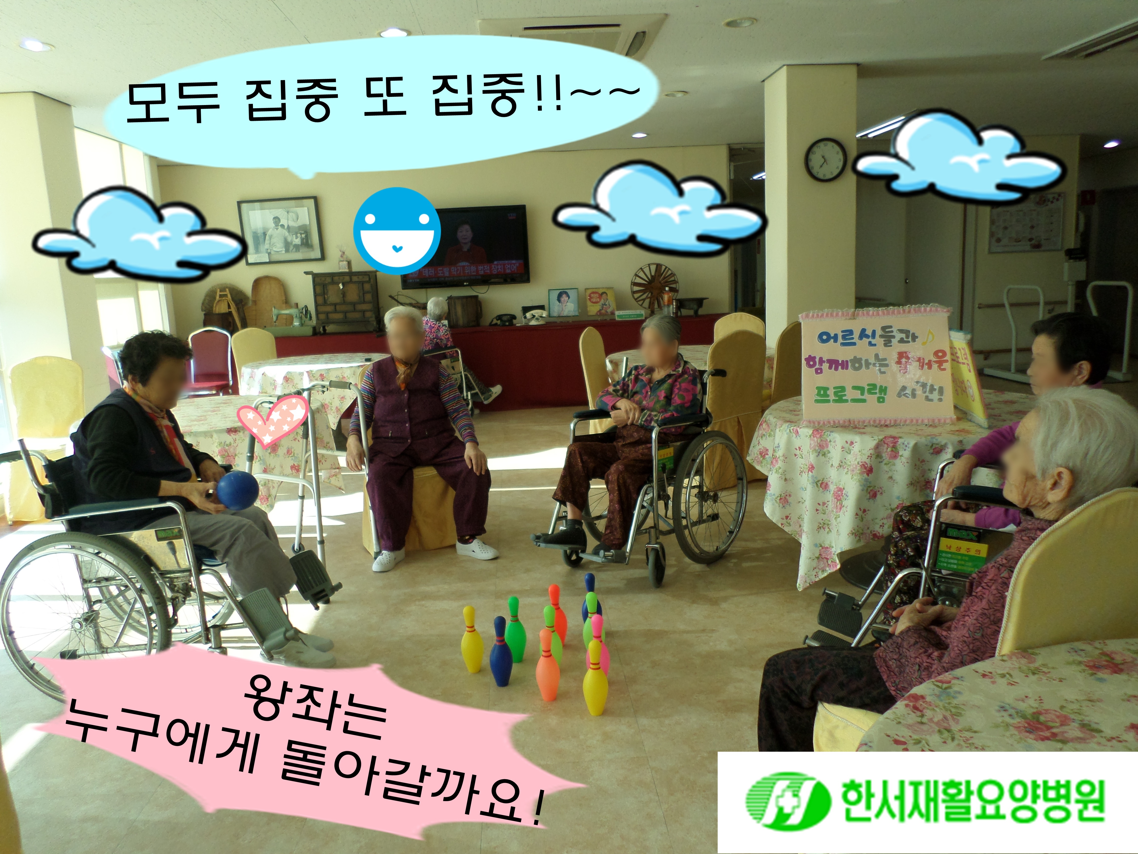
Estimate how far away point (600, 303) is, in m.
8.738
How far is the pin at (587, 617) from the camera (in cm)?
279.2
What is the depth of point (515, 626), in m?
2.784
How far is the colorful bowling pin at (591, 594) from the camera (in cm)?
298.7
